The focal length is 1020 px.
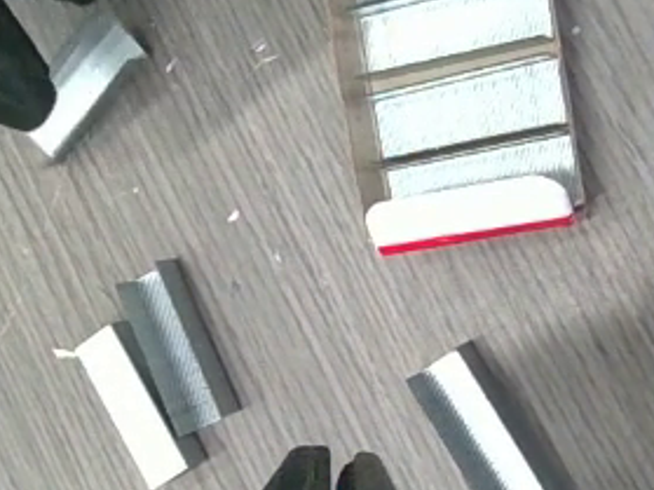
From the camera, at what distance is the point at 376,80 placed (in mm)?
196

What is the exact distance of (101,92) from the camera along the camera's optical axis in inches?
8.79

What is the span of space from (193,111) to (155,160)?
0.56 inches

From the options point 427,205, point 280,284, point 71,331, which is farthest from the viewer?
point 71,331

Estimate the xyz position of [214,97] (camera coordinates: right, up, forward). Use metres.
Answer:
(-0.023, 0.030, 0.215)

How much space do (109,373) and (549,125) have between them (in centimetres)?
10.9

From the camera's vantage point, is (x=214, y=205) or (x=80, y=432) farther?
(x=80, y=432)

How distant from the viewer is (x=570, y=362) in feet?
0.604

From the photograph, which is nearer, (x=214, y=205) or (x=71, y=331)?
(x=214, y=205)

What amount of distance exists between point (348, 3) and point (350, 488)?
106 millimetres

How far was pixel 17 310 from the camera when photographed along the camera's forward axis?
9.62 inches

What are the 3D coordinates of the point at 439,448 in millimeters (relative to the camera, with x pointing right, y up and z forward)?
(22, -40, 198)

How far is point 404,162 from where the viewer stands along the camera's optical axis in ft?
0.640

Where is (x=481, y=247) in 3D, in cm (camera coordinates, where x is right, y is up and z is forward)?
(2.9, -0.1, 19.1)

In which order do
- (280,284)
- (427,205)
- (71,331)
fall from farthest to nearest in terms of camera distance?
1. (71,331)
2. (280,284)
3. (427,205)

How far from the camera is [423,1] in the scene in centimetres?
19.1

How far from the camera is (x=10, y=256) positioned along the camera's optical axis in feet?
0.800

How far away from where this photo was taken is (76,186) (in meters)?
0.233

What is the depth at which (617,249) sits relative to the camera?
179mm

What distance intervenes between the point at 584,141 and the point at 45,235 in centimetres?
12.6

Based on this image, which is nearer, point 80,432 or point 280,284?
point 280,284

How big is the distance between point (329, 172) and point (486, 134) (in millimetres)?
33
